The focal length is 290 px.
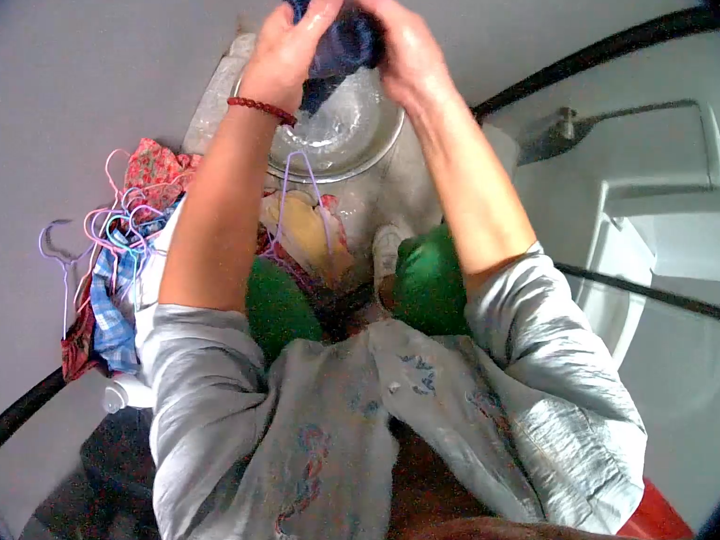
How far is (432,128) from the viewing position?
0.694 ft

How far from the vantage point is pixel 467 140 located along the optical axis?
0.206 meters

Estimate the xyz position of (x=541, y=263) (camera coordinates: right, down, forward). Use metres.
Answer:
(0.166, -0.005, 0.225)

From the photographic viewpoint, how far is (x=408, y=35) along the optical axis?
155 millimetres

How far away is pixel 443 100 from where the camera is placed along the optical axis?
0.622 ft

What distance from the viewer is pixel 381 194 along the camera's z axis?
2.383ft

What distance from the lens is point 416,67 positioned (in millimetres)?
174

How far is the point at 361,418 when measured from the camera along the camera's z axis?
0.196 m

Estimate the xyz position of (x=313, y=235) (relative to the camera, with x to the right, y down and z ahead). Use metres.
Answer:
(-0.104, -0.078, 0.638)

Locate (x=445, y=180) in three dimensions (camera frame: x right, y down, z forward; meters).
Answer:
(0.076, -0.078, 0.237)

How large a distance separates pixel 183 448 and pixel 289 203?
56.4 cm

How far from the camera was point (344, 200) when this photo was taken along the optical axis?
27.62 inches

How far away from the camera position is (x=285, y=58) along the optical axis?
0.155 m
